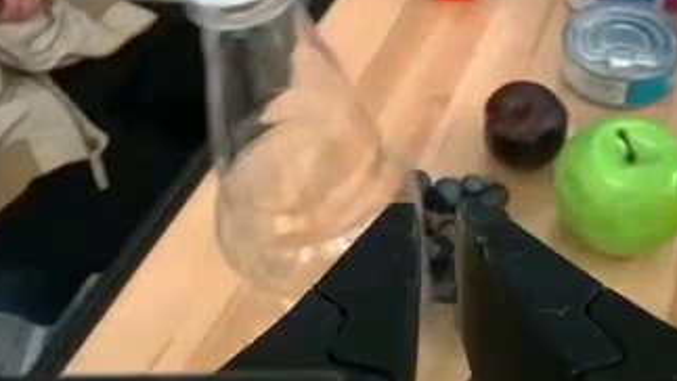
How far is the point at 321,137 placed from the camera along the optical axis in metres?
0.220

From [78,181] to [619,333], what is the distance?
78.1 cm

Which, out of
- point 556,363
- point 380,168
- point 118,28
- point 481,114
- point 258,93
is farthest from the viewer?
point 118,28

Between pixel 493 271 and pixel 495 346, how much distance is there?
1.0 centimetres

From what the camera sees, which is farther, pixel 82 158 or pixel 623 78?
pixel 82 158

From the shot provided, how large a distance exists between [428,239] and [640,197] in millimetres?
116

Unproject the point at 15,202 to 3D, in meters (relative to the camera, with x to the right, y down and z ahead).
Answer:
(-0.350, 0.010, 0.770)

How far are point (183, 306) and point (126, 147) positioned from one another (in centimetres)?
40.4

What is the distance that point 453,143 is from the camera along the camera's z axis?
0.484 metres

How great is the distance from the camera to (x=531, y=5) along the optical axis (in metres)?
0.555

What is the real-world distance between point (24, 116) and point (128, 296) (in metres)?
0.407

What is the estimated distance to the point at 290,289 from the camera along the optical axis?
0.854ft

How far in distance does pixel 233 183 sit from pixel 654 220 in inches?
9.61

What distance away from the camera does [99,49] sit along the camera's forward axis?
0.851 metres

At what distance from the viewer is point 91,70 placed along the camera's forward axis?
877 mm

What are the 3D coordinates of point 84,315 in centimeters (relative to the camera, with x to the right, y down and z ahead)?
(-16.1, 7.8, 45.6)

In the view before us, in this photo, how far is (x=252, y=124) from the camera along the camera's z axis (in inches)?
8.30

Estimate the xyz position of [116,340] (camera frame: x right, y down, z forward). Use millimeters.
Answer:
(-136, 91, 441)

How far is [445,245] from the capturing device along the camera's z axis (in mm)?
379

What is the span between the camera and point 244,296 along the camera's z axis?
444mm

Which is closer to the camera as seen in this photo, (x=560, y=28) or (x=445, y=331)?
(x=445, y=331)

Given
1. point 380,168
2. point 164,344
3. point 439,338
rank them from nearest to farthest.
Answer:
point 380,168, point 439,338, point 164,344
